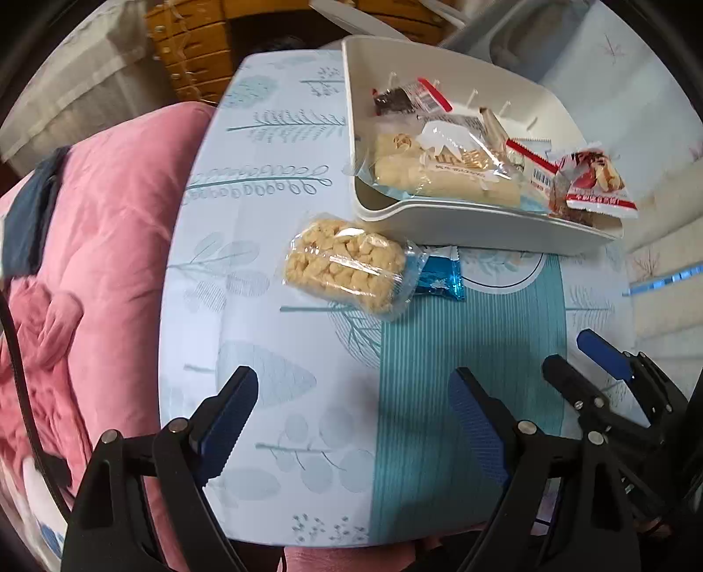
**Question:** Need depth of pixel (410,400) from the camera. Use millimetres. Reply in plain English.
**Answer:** The distance between the lens and pixel (410,400) is 218 millimetres.

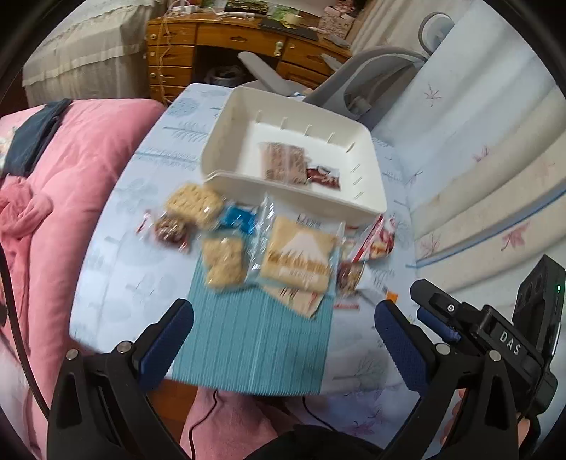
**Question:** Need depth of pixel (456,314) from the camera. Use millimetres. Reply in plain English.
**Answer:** The distance between the lens and pixel (456,314) is 106 millimetres.

